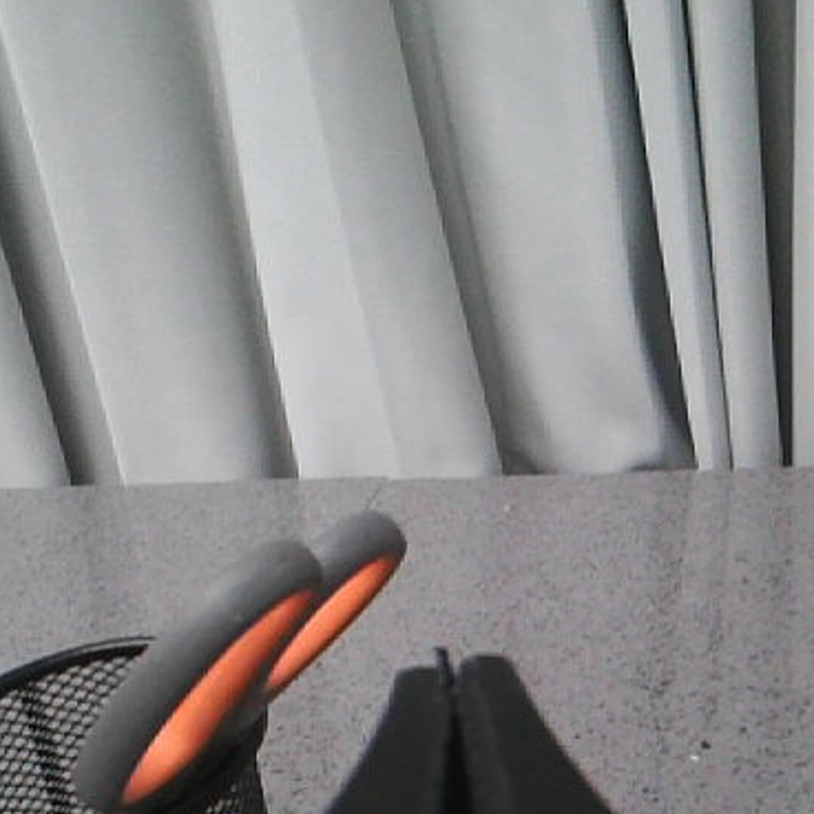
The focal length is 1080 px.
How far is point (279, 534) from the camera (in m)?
0.600
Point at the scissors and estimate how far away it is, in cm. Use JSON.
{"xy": [288, 596], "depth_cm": 18.2}
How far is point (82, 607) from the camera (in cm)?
54.5
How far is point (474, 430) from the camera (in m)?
0.663
